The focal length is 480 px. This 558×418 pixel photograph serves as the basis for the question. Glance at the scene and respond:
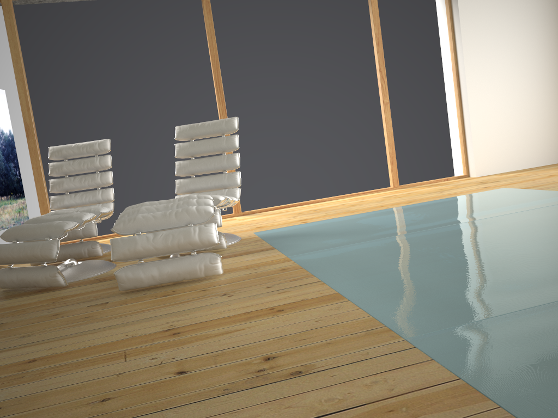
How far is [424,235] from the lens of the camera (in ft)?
9.69

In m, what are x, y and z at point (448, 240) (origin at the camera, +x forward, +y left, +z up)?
(2.75, -0.97, -0.26)

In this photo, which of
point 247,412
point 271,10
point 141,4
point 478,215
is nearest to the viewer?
point 247,412

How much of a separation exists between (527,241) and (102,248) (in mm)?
3188

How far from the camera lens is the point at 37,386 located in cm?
155

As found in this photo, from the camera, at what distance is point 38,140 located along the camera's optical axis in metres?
4.71

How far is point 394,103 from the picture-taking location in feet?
18.3

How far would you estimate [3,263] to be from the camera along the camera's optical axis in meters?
3.01

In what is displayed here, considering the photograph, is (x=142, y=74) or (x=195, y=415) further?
(x=142, y=74)

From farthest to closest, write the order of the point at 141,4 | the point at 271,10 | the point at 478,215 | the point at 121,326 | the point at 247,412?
the point at 271,10
the point at 141,4
the point at 478,215
the point at 121,326
the point at 247,412

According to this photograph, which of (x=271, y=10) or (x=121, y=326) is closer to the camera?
(x=121, y=326)

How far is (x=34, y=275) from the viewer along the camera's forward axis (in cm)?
290

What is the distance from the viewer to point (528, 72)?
5.82m

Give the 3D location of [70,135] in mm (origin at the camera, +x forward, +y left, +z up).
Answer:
(4776, 2061, 581)

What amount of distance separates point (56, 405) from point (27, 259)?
1.76 meters

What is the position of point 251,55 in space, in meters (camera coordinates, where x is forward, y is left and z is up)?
(5.16, 0.29, 1.48)

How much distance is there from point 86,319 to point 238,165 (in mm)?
1972

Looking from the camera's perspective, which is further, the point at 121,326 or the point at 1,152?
the point at 1,152

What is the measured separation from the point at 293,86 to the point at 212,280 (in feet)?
10.5

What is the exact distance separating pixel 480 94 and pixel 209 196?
405 centimetres

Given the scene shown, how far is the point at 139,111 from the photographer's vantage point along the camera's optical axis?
4918 mm

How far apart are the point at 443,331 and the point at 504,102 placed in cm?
500

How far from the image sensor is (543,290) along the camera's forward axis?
1.77 m
